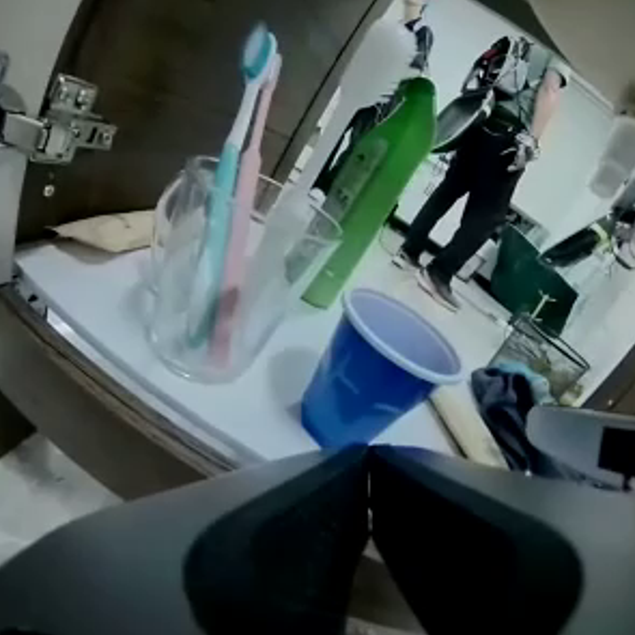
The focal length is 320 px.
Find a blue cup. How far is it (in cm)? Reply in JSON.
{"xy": [375, 369], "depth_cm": 13.7}
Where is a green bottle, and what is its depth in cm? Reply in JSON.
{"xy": [375, 181], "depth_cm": 26.4}
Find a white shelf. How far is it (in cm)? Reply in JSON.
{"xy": [106, 308], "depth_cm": 15.5}
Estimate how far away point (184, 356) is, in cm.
15.1
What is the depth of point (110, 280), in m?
0.173
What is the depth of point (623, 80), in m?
0.265
